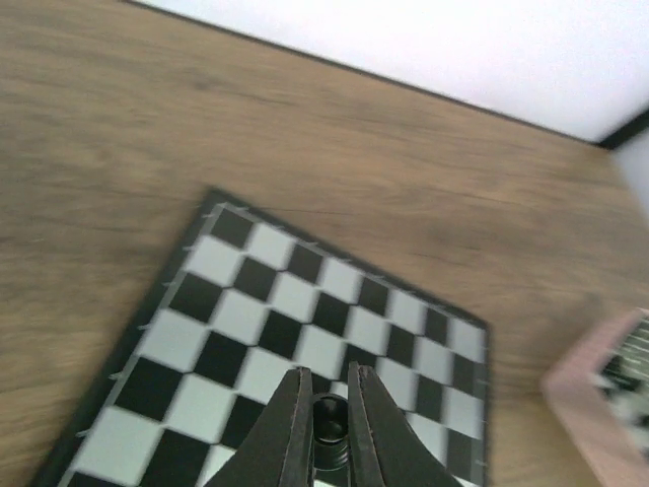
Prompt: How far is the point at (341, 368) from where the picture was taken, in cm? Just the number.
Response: 28.7

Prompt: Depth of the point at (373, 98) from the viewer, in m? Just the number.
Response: 0.496

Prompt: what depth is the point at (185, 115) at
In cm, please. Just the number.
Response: 35.9

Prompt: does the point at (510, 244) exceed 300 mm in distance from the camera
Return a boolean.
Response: True

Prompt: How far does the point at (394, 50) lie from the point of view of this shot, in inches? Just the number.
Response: 20.9

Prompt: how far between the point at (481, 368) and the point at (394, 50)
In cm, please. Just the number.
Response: 41.7

